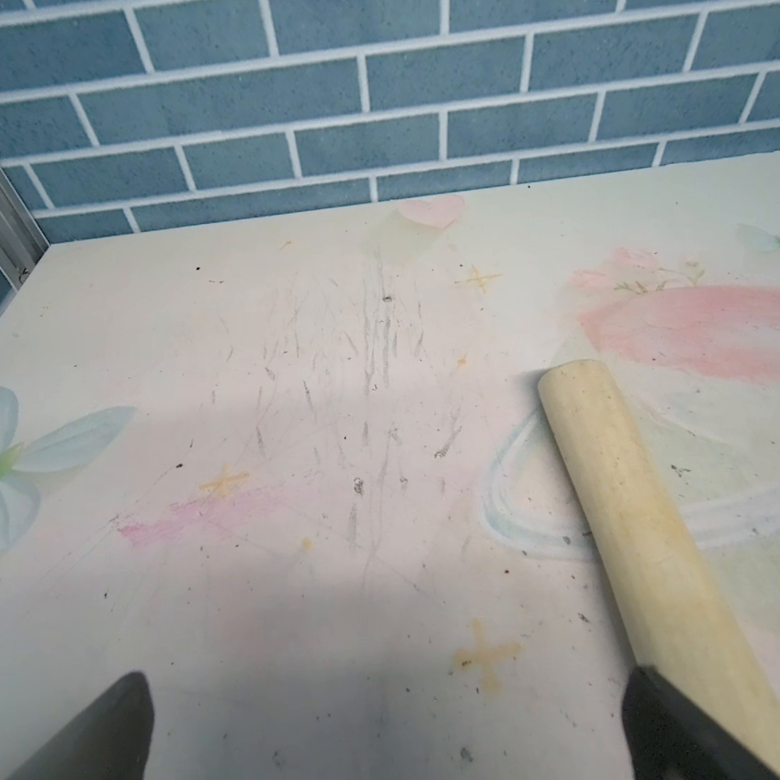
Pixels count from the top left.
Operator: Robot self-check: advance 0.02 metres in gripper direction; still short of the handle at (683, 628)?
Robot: yes
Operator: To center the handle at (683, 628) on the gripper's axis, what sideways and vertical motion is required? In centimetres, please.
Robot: It's 9 centimetres to the right and 4 centimetres down in the gripper's frame.
